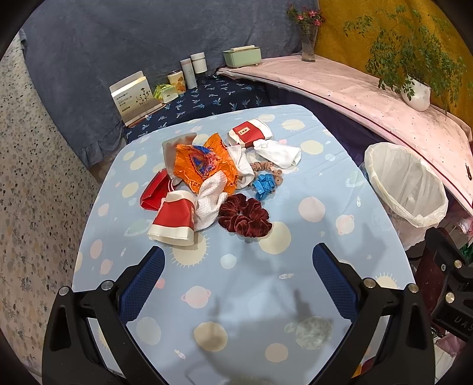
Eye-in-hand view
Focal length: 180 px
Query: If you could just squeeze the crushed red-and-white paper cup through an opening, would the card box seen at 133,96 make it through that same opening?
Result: no
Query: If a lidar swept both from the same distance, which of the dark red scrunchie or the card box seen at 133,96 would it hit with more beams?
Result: the card box
